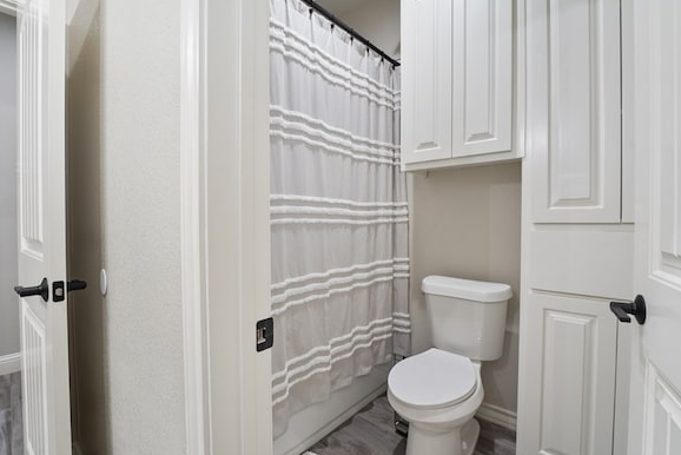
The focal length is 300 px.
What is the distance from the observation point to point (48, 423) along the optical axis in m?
0.89

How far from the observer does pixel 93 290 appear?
1094 millimetres

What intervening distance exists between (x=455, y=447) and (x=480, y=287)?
0.69 metres

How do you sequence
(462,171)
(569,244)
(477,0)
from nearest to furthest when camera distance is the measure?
(569,244) < (477,0) < (462,171)

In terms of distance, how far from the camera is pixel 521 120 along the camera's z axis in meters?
1.22

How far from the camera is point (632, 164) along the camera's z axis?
0.98m

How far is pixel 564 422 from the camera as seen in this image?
3.69ft

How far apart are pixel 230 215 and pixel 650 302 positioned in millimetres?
813

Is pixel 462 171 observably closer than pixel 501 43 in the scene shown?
No

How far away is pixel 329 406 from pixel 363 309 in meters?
0.54

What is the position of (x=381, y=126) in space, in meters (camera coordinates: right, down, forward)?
(0.26, -0.64, 1.91)

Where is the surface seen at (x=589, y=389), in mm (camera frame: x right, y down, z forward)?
(877, 569, 1080)

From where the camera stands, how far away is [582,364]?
1090mm

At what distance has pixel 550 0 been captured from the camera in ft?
3.61

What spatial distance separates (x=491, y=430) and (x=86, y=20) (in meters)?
2.55

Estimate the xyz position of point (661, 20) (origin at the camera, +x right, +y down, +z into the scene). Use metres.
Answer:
(0.58, -0.37, 0.54)

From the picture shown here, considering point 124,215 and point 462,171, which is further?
point 462,171

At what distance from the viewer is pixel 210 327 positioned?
1.68ft

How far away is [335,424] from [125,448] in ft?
3.60

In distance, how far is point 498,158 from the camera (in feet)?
4.28

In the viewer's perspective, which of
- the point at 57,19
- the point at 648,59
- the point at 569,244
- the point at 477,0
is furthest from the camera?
the point at 477,0

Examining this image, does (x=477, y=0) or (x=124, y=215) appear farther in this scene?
(x=477, y=0)

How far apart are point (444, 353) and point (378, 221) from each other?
31.8 inches
